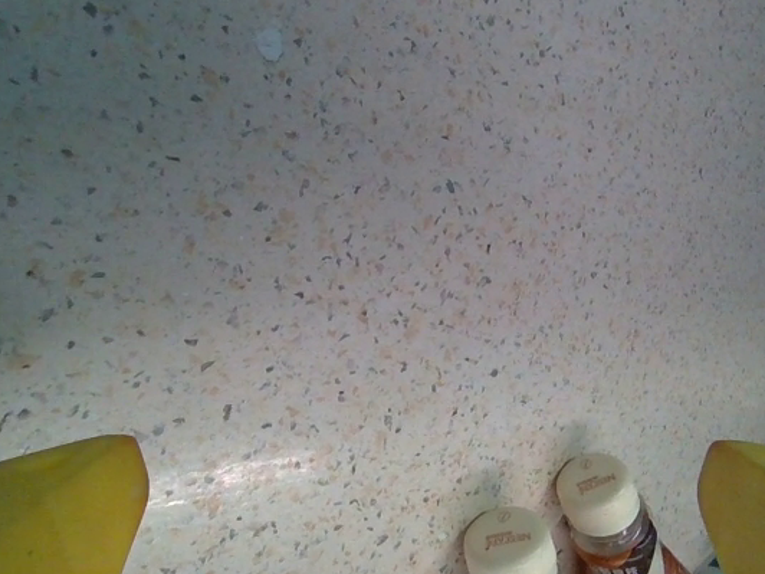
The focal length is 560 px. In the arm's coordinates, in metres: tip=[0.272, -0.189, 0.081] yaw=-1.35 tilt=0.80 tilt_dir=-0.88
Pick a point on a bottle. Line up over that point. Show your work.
Bottle: at (509, 553)
Where the gripper would land: (239, 368)
Error right in the image ≈ 0.083 m
Error up in the image ≈ -0.079 m
Image right, in the arm's axes = (cos(yaw), sin(yaw)) = (cos(-1.35), sin(-1.35)) = (0.219, -0.976)
Image up, in the arm's axes = (-sin(yaw), cos(yaw)) = (0.976, 0.219)
Move = error right × image right + error up × image up = 0.083 × (0.219, -0.976) + (-0.079) × (0.976, 0.219) = (-0.059, -0.098) m
New position = tip + move = (0.272, -0.189) + (-0.059, -0.098) = (0.213, -0.287) m
Length of the move = √((-0.059)² + (-0.098)²) = 0.114 m
Lined up before the move (within 0.02 m)? 0.114 ≥ 0.02, so no
